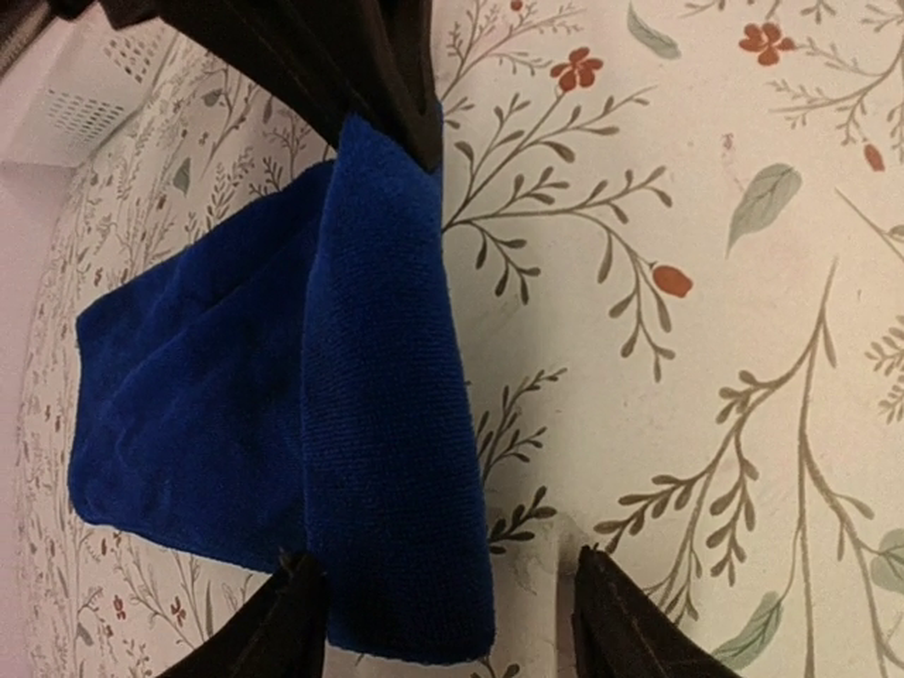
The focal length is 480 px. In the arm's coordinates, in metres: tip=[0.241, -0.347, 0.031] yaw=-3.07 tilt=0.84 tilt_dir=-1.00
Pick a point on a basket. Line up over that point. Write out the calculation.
Basket: pixel (82, 78)
Where the gripper would land: (449, 575)
Error right in the picture ≈ -0.309 m
Error up in the picture ≈ 0.299 m
Picture right, in the arm's axes = (cos(yaw), sin(yaw)) = (cos(-3.07), sin(-3.07)) = (-0.997, -0.072)
Picture up, in the arm's axes = (-sin(yaw), cos(yaw)) = (0.072, -0.997)
Move = error right × picture right + error up × picture up = -0.309 × (-0.997, -0.072) + 0.299 × (0.072, -0.997) = (0.330, -0.276) m
New position = tip + move = (0.241, -0.347) + (0.330, -0.276) = (0.571, -0.623) m
Distance to move = √(0.330² + (-0.276)²) = 0.430 m
Already lined up (within 0.02 m)? 0.430 ≥ 0.02, so no
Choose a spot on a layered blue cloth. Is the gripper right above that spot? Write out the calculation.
Layered blue cloth: pixel (274, 399)
Where the gripper would land: (449, 575)
Error right in the picture ≈ -0.076 m
Error up in the picture ≈ 0.045 m
Picture right, in the arm's axes = (cos(yaw), sin(yaw)) = (cos(-3.07), sin(-3.07)) = (-0.997, -0.072)
Picture up, in the arm's axes = (-sin(yaw), cos(yaw)) = (0.072, -0.997)
Move = error right × picture right + error up × picture up = -0.076 × (-0.997, -0.072) + 0.045 × (0.072, -0.997) = (0.079, -0.039) m
New position = tip + move = (0.241, -0.347) + (0.079, -0.039) = (0.320, -0.386) m
Distance to move = √(0.079² + (-0.039)²) = 0.088 m
Lined up (within 0.02 m)? 0.088 ≥ 0.02, so no
